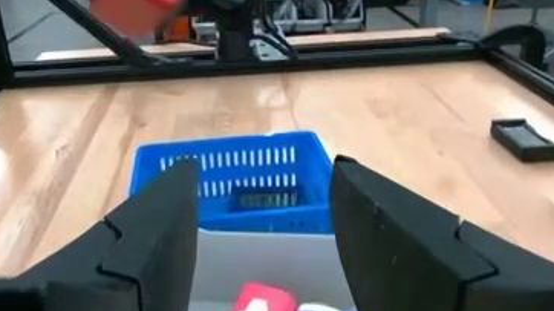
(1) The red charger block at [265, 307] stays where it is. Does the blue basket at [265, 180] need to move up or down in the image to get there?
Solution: Down
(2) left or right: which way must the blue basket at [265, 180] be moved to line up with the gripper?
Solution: Left
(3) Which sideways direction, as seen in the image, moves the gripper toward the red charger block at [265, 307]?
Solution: Right
